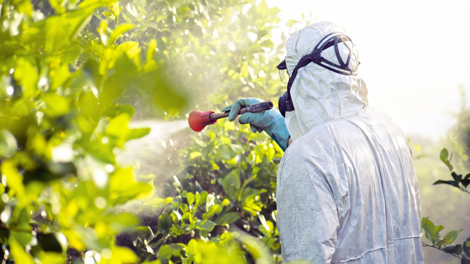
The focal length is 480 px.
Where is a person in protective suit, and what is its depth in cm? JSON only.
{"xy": [338, 161], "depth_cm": 123.8}
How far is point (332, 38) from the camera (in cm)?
136.4
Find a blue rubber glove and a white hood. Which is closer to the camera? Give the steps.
Blue rubber glove: pixel (261, 120), depth ≈ 176.6 cm
White hood: pixel (321, 82), depth ≈ 137.4 cm
Compare the depths: 137.4 < 176.6
Closer: white hood
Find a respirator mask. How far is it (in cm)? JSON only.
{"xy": [318, 61], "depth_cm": 136.5}
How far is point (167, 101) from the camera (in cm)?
71.6
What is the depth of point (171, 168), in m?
1.854
